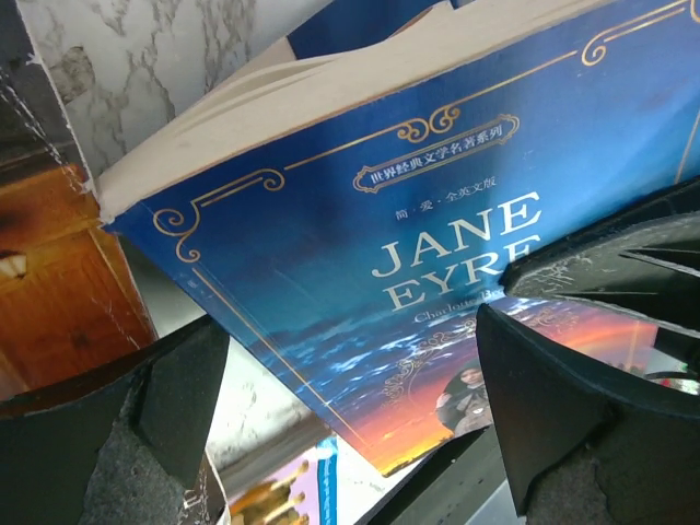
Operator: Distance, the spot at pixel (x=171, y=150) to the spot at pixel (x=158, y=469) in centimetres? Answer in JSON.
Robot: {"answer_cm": 7}
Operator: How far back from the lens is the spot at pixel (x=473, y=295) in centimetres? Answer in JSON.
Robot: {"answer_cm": 14}
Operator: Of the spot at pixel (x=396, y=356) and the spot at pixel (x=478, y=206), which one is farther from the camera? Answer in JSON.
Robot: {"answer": "spot at pixel (x=396, y=356)"}
